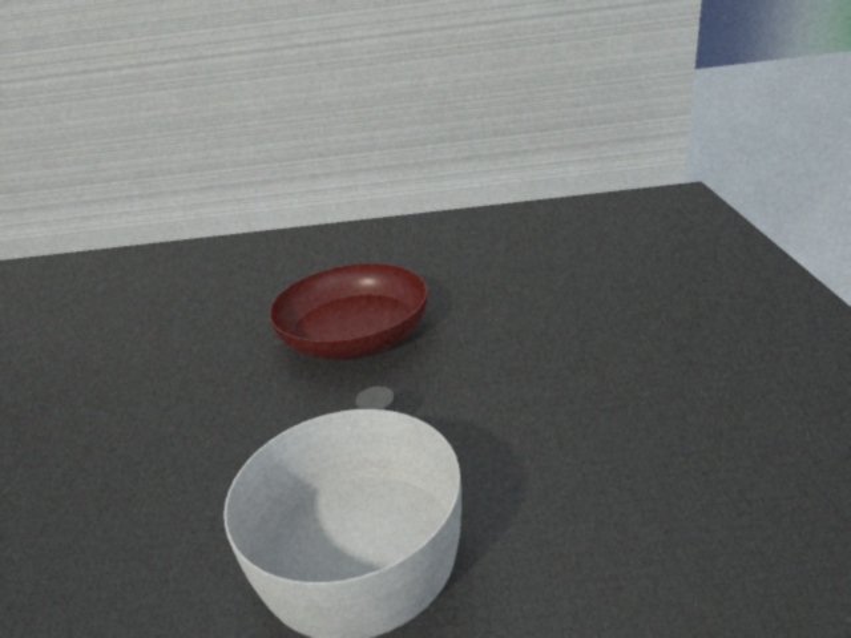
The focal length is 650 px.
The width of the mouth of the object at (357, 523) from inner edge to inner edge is 128 mm.
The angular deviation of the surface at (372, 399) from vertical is 90 degrees.
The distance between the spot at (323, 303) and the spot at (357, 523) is 296 mm.
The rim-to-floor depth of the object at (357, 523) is 52 mm.
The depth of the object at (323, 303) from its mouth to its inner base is 28 mm.
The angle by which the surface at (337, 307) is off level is 0 degrees.
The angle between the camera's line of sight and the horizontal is 30 degrees.
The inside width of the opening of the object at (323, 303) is 143 mm.
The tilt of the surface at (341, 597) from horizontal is 88 degrees.
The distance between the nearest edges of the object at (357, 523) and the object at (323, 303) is 126 mm.
